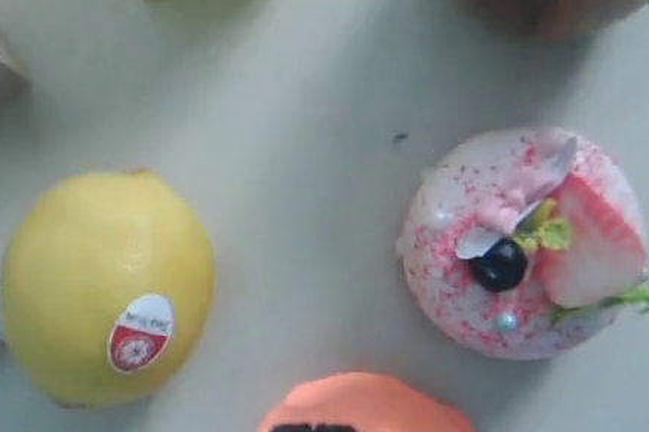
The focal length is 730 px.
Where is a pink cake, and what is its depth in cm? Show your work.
Location: (525, 255)
Edges: (415, 295), (631, 189)
Size in pixels = √((631 - 415)² + (295 - 189)²) = 241 px
Real size ≈ 6.8 cm
Depth = focal length × real size / size in pixels = 730 × 6.8 / 241 = 20.6 cm
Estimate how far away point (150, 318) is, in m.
0.193
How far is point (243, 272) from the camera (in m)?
0.245
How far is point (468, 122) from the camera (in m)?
0.244
